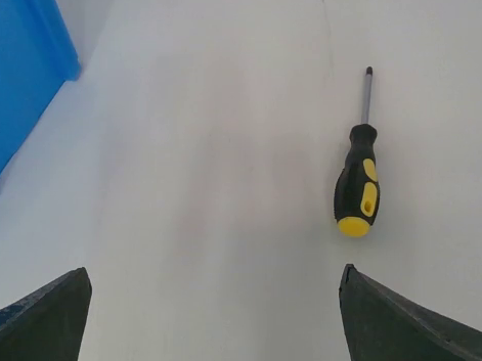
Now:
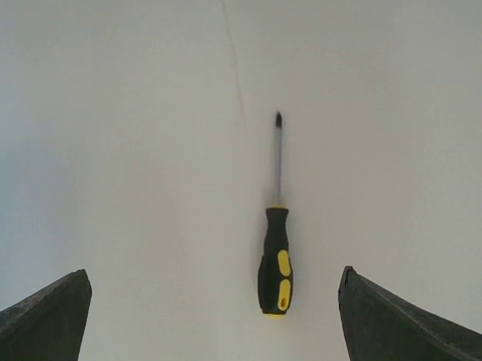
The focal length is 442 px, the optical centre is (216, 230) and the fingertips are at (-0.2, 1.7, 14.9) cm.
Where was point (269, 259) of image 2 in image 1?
[351, 169]
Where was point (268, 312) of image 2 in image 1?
[347, 217]
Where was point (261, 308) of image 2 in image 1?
[336, 216]
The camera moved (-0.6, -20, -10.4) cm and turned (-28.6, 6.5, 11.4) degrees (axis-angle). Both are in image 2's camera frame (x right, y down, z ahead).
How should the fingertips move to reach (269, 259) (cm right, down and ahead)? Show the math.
Match in image 1: (351, 169)
Lens distortion: small
Without the rotation = (351, 169) rotated by (28.6, -6.5, -11.4) degrees = (280, -118)
Disparity in y = -118 - 259 = -377 px
Pixels from centre = -118 - 230 = -348 px
Depth = (focal length * move down - pixels from centre * move ahead) / disparity = (442 * (-20) - (-348) * (-10.4)) / (-377) = (-8840 - 3619.2) / (-377) = -12459.2 / (-377) = 33.0 cm
Right of the camera = (x - centre x) * depth / focal length = (269 - 216) * 33.0 / 442 = 4.0 cm
Down from the camera = (y - centre y) * depth / focal length = (259 - 230) * 33.0 / 442 = 2.2 cm
Offset = (right, down, depth) - fingertips = (4.0, 2.2, 33.0) - (-0.2, 1.7, 14.9) = (4.2, 0.5, 18.1) cm
Between the fingers? no
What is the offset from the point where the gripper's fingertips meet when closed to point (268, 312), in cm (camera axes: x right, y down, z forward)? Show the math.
Match in image 1: (347, 217)
Lens distortion: small
Without the rotation = (347, 217) rotated by (28.6, -6.5, -11.4) degrees = (281, -49)
Disparity in y = -49 - 312 = -361 px
Pixels from centre = -49 - 230 = -279 px
Depth = (focal length * move down - pixels from centre * move ahead) / disparity = (442 * (-20) - (-279) * (-10.4)) / (-361) = (-8840 - 2901.6) / (-361) = -11741.6 / (-361) = 32.5 cm
Right of the camera = (x - centre x) * depth / focal length = (268 - 216) * 32.5 / 442 = 3.8 cm
Down from the camera = (y - centre y) * depth / focal length = (312 - 230) * 32.5 / 442 = 6.0 cm
Offset = (right, down, depth) - fingertips = (3.8, 6.0, 32.5) - (-0.2, 1.7, 14.9) = (4.0, 4.3, 17.6) cm
Between the fingers? no
